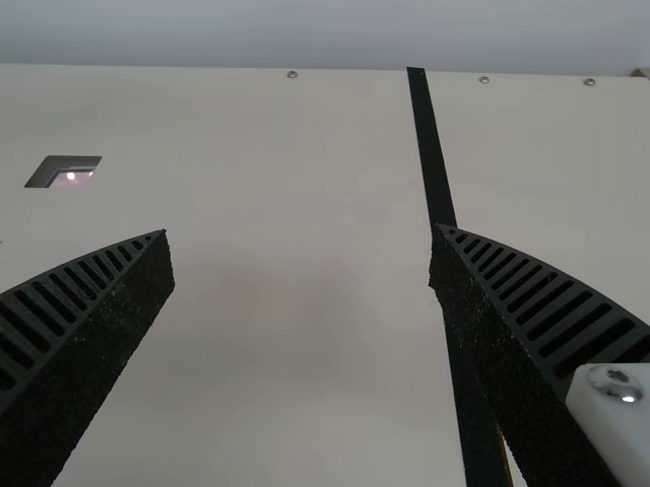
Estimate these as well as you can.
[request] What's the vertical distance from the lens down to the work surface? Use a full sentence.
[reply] The camera is 278mm above the work surface.
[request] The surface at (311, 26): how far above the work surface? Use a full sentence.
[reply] Measured up from the work surface, the surface at (311, 26) is at 34mm.
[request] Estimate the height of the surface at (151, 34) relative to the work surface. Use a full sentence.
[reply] Measured up from the work surface, the surface at (151, 34) is at 22mm.
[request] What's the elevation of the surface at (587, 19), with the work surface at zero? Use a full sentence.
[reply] The surface at (587, 19) is 52mm above the work surface.
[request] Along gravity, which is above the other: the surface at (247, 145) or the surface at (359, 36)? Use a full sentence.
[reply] The one that's higher is the surface at (359, 36).
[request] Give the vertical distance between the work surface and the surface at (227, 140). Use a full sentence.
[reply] Measured up from the work surface, the surface at (227, 140) is at 0mm.
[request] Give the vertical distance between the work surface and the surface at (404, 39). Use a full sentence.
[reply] The surface at (404, 39) is 20mm above the work surface.
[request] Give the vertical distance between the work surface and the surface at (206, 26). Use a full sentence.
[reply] The surface at (206, 26) is 33mm above the work surface.
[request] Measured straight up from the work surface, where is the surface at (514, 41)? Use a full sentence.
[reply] Measured up from the work surface, the surface at (514, 41) is at 21mm.
